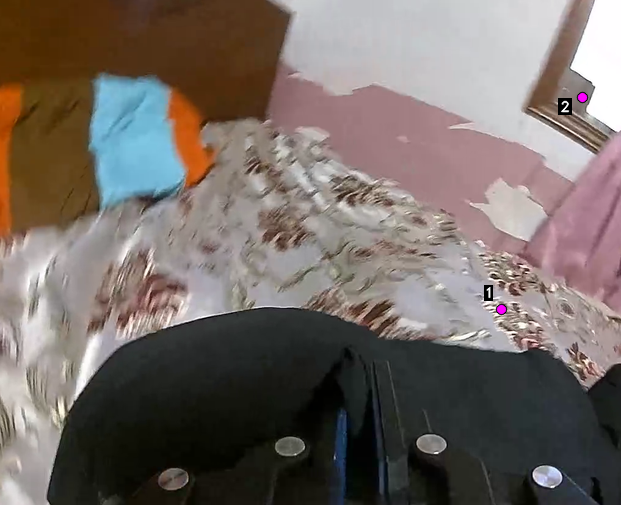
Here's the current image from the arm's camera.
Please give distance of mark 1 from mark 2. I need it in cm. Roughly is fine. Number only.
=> 99
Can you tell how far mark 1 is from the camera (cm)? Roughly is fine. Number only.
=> 53
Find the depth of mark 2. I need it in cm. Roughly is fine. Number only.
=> 96
